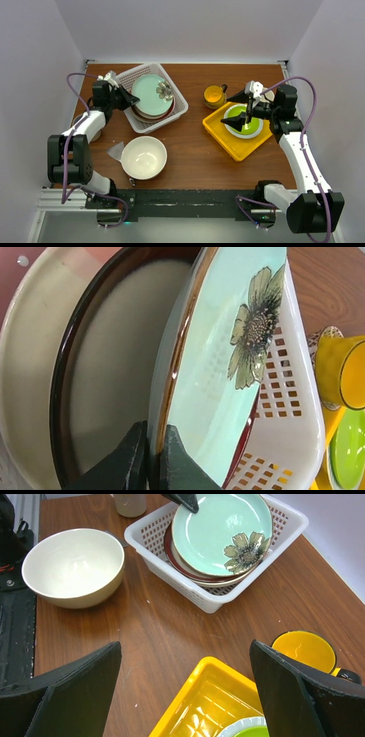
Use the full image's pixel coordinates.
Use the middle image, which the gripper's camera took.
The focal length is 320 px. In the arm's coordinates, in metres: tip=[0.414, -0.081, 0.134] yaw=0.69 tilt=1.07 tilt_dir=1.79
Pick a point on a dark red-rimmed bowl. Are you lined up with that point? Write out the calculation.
Dark red-rimmed bowl: at (111, 359)
Where the gripper would land if it went straight down: (119, 426)
Gap right in the image ≈ -0.007 m
Gap up in the image ≈ 0.036 m
Image right, in the arm's axes = (cos(yaw), sin(yaw)) = (cos(0.69), sin(0.69)) = (0.771, 0.637)
Image up, in the arm's axes = (-sin(yaw), cos(yaw)) = (-0.637, 0.771)
Move = gap right × image right + gap up × image up = -0.007 × (0.771, 0.637) + 0.036 × (-0.637, 0.771) = (-0.028, 0.023) m
Goal = tip + move = (0.414, -0.081) + (-0.028, 0.023) = (0.386, -0.058) m
Distance to move = √((-0.028)² + 0.023²) = 0.036 m
Lined up (within 0.02 m)? 0.036 ≥ 0.02, so no
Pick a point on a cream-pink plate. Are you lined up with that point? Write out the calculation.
Cream-pink plate: at (20, 351)
Where the gripper would land if it went straight down: (119, 426)
Gap right in the image ≈ -0.046 m
Gap up in the image ≈ 0.038 m
Image right, in the arm's axes = (cos(yaw), sin(yaw)) = (cos(0.69), sin(0.69)) = (0.771, 0.637)
Image up, in the arm's axes = (-sin(yaw), cos(yaw)) = (-0.637, 0.771)
Move = gap right × image right + gap up × image up = -0.046 × (0.771, 0.637) + 0.038 × (-0.637, 0.771) = (-0.060, 0.000) m
Goal = tip + move = (0.414, -0.081) + (-0.060, 0.000) = (0.354, -0.081) m
Distance to move = √((-0.060)² + 0.000²) = 0.060 m
Lined up (within 0.02 m)? 0.060 ≥ 0.02, so no
